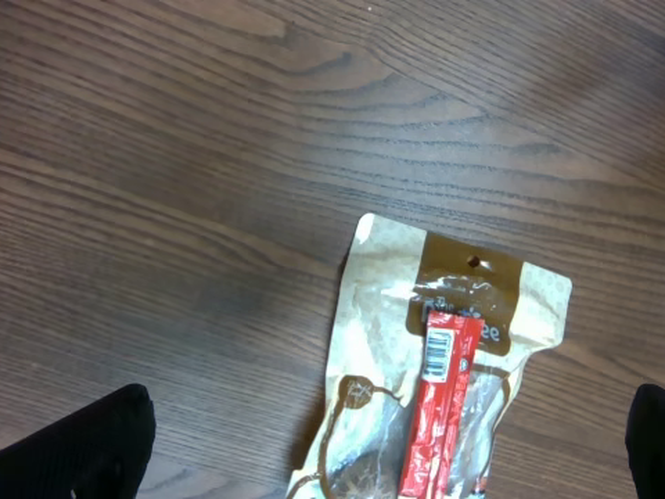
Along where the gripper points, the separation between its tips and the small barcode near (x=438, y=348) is 141 millimetres.
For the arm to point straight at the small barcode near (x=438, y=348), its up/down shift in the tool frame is 95 millimetres down.
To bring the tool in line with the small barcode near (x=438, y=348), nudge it right.
